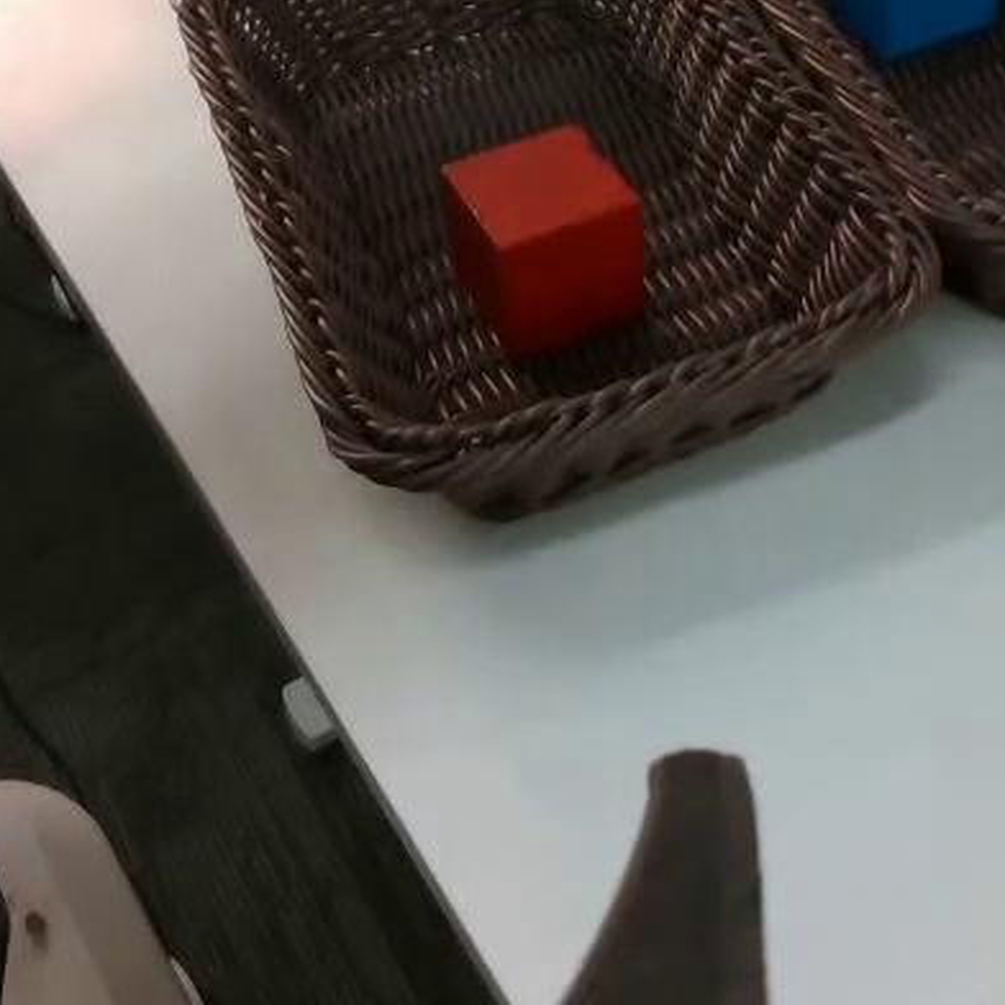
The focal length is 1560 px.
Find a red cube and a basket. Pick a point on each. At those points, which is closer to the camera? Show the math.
Red cube: pixel (542, 211), depth ≈ 49.3 cm
Basket: pixel (388, 37), depth ≈ 63.2 cm
Depths: 49.3 < 63.2
Answer: red cube
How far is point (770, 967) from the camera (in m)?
0.080
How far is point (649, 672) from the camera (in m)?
0.448
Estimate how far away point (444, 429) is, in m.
0.432
